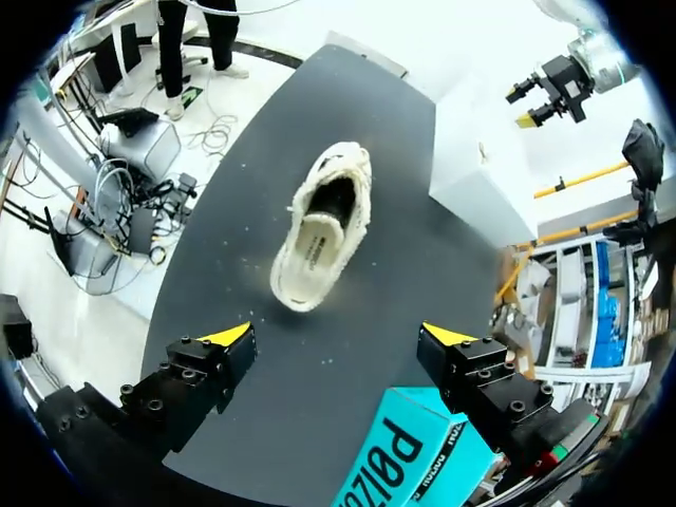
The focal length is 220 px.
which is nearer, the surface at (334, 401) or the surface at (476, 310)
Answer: Looks like the surface at (334, 401).
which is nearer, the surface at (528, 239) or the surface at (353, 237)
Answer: Looks like the surface at (353, 237).
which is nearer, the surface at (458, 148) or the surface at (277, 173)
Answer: Looks like the surface at (277, 173).
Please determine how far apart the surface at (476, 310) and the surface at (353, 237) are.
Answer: Just about 0.402 m.
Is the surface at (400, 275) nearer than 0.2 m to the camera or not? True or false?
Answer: False
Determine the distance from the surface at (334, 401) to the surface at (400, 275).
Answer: I'd say 0.244 m.
